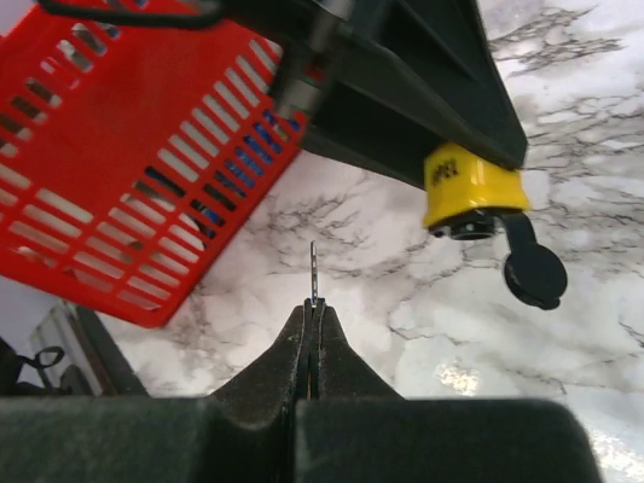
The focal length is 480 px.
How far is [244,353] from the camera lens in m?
0.361

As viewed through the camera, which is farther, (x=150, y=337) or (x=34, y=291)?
(x=34, y=291)

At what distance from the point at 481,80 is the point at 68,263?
0.339 m

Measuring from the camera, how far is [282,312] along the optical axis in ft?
1.181

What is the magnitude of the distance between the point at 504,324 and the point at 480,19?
5.74 inches

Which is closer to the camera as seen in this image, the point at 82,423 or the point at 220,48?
the point at 82,423

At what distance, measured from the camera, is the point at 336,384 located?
85mm

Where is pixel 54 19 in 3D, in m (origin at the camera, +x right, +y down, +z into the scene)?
(-0.175, -0.145, 0.318)

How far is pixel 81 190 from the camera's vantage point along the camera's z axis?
1.205ft

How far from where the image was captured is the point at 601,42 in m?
0.312

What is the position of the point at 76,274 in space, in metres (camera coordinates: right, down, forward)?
(-0.201, 0.027, 0.392)

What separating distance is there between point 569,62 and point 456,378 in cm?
23.2

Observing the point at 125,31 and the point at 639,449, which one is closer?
the point at 639,449

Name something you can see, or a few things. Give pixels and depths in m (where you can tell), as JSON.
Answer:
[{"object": "thin metal key", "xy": [313, 269]}, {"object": "padlock", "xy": [470, 186], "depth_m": 0.176}, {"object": "black cap", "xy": [533, 274], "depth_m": 0.158}]

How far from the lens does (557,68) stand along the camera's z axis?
0.323m

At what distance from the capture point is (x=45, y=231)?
14.23 inches

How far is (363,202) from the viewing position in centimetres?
37.5

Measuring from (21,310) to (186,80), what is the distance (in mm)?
474
